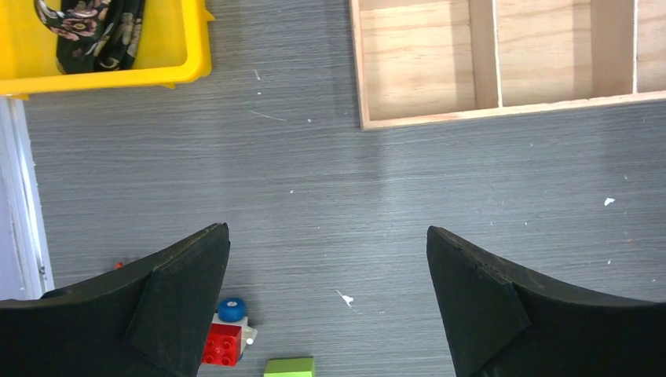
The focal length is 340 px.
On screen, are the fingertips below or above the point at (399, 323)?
Above
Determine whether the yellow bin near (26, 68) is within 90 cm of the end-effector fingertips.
Yes
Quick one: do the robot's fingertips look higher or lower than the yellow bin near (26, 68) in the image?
Lower
